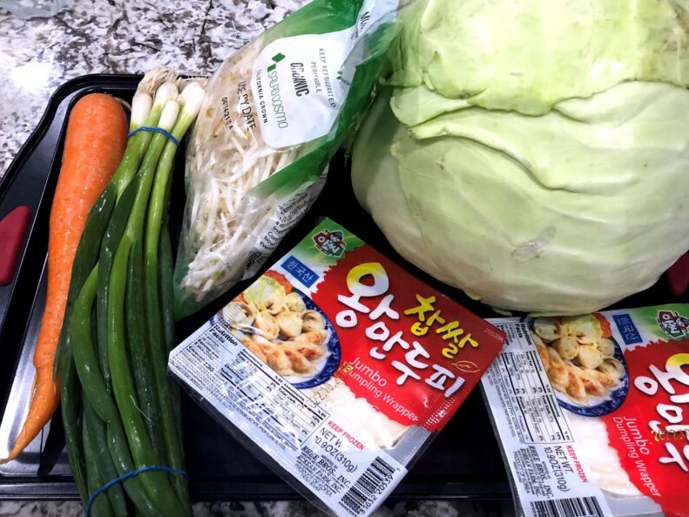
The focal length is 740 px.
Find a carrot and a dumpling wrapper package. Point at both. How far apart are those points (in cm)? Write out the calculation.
Carrot: at (64, 235), depth ≈ 47.5 cm
Dumpling wrapper package: at (338, 369), depth ≈ 41.2 cm
Difference in the image plane ≈ 19.3 cm
Depth difference = 47.5 - 41.2 = 6.3 cm
Straight-line distance = √(difference in the image plane² + depth difference²) = √(19.3² + 6.3²) = 20.3 cm
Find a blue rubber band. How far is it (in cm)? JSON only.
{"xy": [124, 479], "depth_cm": 37.2}
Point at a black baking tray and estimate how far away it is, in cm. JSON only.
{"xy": [211, 449], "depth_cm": 42.7}
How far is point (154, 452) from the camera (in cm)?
38.4
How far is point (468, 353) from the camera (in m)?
0.422
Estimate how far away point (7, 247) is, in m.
0.477
